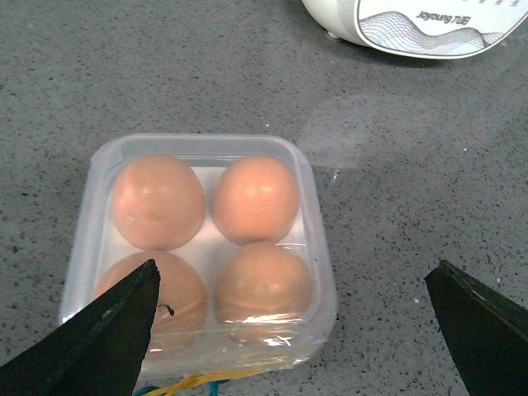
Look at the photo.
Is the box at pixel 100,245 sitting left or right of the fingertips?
left
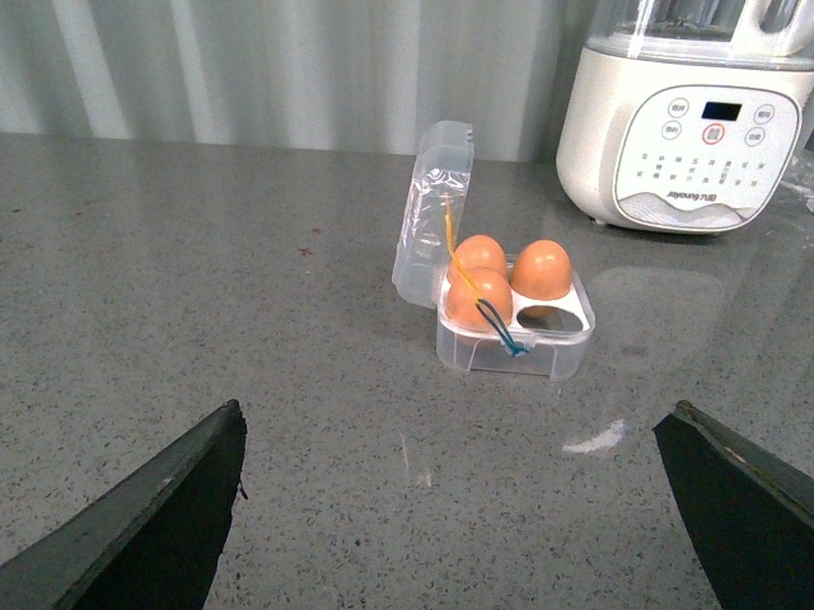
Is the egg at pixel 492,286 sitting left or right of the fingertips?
right
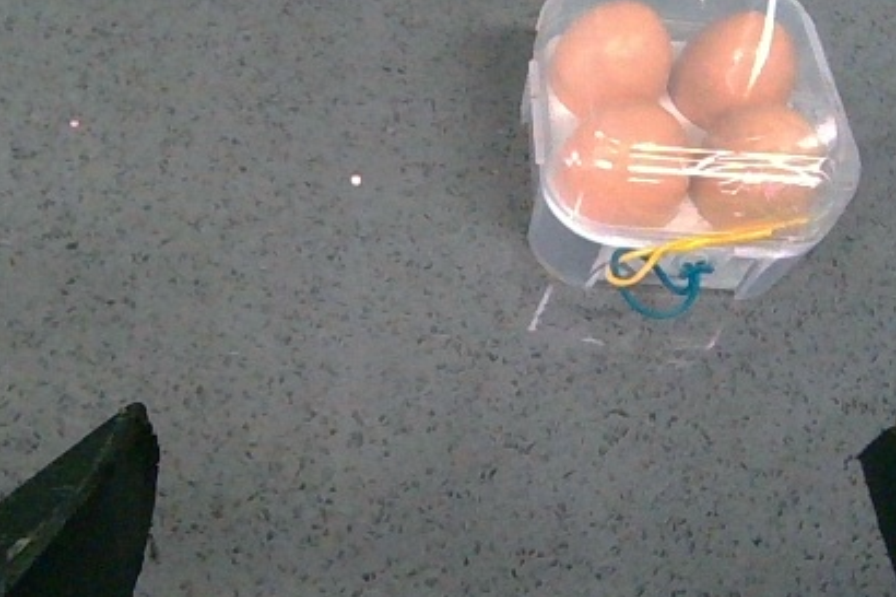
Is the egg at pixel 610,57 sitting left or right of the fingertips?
right
